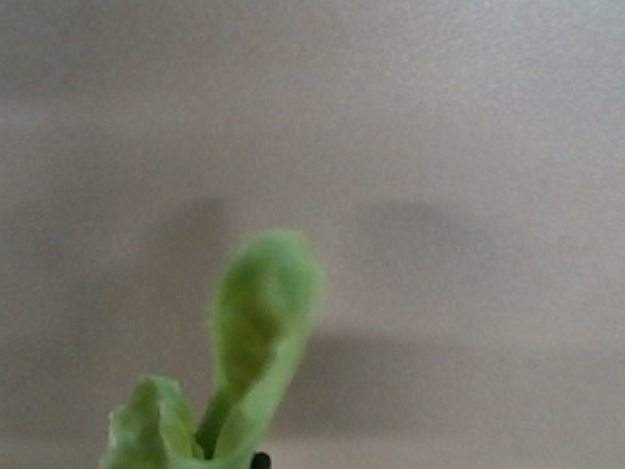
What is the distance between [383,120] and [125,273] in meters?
0.072

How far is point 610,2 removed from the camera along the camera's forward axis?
0.156m

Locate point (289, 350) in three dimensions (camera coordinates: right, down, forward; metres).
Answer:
(-0.005, 0.026, 0.168)

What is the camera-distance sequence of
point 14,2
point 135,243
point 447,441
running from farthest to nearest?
point 447,441 → point 135,243 → point 14,2

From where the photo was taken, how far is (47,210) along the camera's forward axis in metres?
0.174

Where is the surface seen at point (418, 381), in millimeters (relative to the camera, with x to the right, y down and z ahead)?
(27, 37, 192)

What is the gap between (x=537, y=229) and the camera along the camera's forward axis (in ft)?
0.577

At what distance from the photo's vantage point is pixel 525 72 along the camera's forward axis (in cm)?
16.2

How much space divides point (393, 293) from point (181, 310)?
2.04 inches

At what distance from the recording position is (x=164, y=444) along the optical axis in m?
0.157

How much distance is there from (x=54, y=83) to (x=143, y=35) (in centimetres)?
2.3

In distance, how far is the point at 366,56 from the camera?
160 mm

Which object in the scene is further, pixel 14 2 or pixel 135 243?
pixel 135 243

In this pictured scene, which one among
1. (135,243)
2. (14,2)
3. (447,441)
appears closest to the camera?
(14,2)

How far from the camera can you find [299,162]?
0.555 feet

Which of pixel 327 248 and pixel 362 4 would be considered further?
pixel 327 248

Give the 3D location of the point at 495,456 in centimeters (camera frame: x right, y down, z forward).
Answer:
(4.8, 5.9, 20.1)

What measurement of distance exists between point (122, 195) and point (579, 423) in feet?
0.427

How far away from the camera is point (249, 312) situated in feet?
0.556

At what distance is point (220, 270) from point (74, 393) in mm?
54

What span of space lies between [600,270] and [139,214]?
0.110m

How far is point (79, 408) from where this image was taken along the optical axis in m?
0.195
